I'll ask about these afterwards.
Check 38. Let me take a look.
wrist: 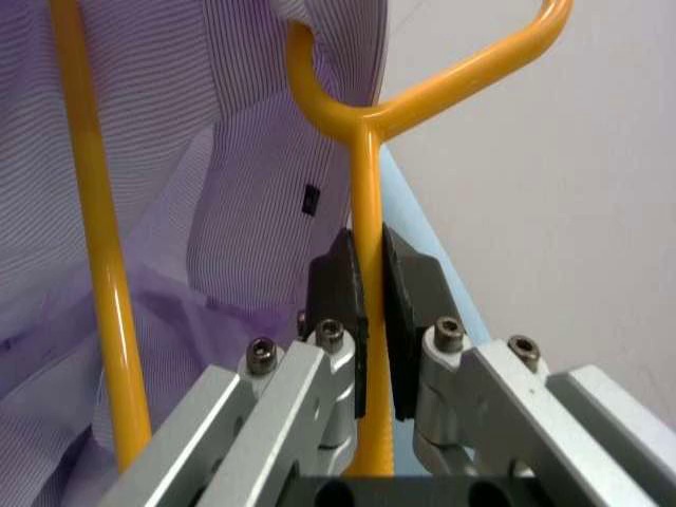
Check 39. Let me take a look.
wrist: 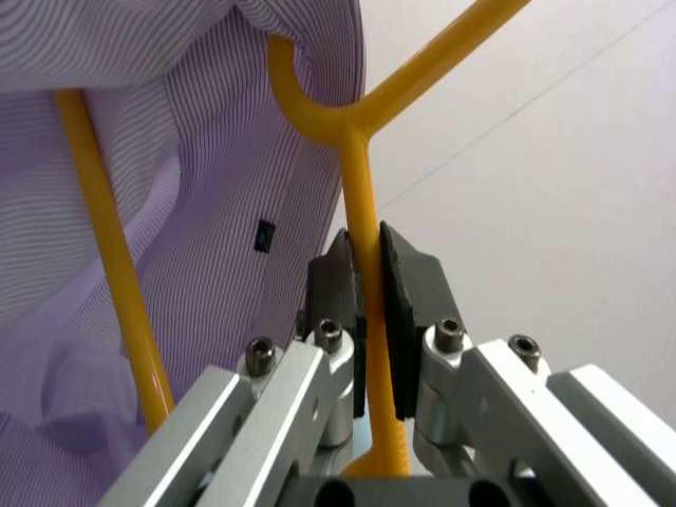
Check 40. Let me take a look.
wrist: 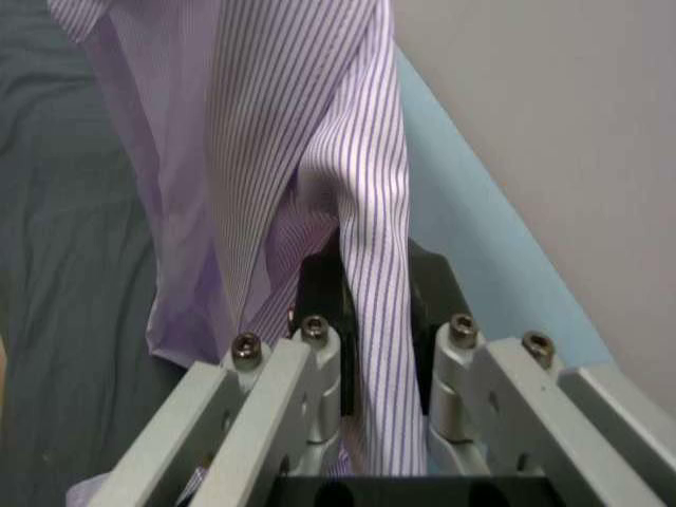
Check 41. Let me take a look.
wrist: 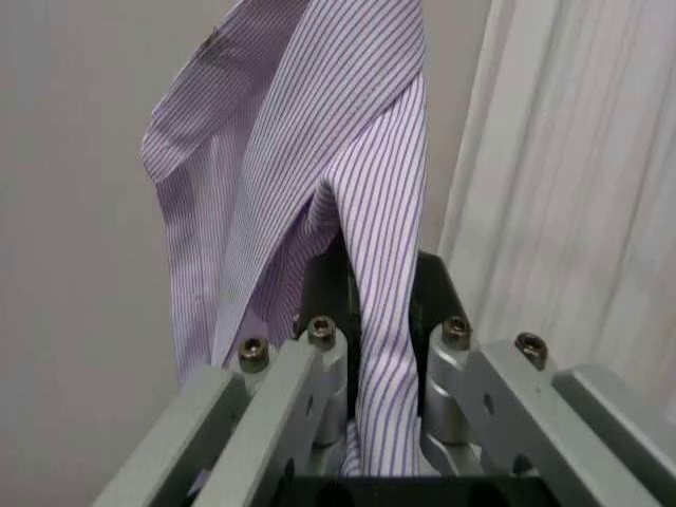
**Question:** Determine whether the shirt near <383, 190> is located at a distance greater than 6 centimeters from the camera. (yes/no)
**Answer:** Yes

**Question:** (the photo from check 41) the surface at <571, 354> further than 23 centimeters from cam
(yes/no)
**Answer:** Yes

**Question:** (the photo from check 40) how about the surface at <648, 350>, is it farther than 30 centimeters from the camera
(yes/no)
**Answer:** Yes

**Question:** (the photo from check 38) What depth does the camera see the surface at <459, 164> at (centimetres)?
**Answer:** 59.1 centimeters

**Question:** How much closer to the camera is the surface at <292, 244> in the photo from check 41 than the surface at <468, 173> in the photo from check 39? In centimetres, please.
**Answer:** 48.2 centimeters

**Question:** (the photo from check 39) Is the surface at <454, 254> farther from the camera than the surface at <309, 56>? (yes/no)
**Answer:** Yes

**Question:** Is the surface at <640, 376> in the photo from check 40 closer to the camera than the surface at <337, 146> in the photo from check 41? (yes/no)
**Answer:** No

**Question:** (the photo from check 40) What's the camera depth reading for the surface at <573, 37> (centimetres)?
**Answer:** 53.4 centimeters

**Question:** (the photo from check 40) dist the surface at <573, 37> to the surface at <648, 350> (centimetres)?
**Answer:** 38.9 centimeters

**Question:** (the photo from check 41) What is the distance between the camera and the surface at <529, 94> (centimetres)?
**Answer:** 57.7 centimeters

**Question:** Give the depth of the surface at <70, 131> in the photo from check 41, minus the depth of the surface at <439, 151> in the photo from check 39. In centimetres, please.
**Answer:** -15.4 centimeters

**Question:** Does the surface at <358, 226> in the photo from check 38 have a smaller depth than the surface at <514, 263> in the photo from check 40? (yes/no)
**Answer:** Yes

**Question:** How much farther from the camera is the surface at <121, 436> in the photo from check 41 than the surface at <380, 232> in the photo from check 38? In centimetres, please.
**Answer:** 45.0 centimeters

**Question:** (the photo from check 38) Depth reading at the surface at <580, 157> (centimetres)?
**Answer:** 54.0 centimeters

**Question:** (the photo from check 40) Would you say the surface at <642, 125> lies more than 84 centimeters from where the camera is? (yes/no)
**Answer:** No

